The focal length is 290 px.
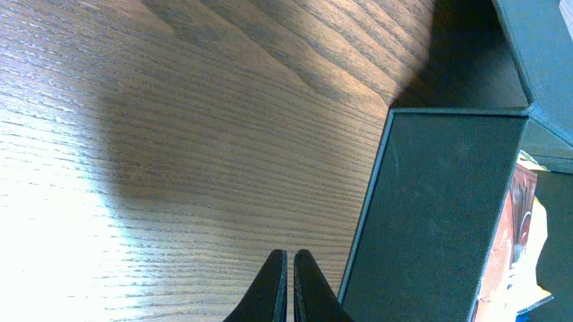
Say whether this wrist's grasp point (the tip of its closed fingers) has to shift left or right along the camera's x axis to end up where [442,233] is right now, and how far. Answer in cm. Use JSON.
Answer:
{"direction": "right", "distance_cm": 8.5}

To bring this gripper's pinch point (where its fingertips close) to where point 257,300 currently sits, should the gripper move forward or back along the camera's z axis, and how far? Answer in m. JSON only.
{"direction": "back", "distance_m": 0.034}

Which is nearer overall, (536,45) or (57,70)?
(57,70)

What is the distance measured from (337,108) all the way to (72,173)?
0.452ft

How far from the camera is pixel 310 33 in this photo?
0.526ft

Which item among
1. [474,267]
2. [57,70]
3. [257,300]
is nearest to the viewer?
[257,300]

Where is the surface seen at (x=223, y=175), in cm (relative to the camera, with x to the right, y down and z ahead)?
(-3.4, 0.7, 14.9)

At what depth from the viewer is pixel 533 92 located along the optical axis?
0.442 feet

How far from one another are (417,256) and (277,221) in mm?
84

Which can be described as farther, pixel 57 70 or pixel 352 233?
pixel 352 233

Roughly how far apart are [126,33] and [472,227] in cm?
18.4

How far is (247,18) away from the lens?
5.57 inches

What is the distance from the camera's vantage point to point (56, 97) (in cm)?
11.0

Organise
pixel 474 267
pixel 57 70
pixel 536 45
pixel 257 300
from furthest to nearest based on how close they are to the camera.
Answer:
pixel 536 45 > pixel 474 267 > pixel 57 70 > pixel 257 300

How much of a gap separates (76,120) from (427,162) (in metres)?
0.18

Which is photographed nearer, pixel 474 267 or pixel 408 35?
pixel 474 267

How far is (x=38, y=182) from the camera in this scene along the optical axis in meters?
0.11

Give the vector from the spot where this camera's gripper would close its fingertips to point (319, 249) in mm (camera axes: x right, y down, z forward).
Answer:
(21, 24, 96)

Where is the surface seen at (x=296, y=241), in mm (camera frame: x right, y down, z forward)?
(5, 49, 180)

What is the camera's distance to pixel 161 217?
13.8cm

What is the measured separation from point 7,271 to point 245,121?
114 mm

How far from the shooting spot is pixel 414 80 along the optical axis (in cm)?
20.9

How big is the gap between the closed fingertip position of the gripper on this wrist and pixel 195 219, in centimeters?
6.9

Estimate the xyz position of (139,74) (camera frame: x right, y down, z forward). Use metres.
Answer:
(-0.064, -0.037, 0.123)

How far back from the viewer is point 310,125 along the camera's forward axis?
0.17 metres

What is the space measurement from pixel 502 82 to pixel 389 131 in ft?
0.52

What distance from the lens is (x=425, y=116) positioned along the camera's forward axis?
180 mm
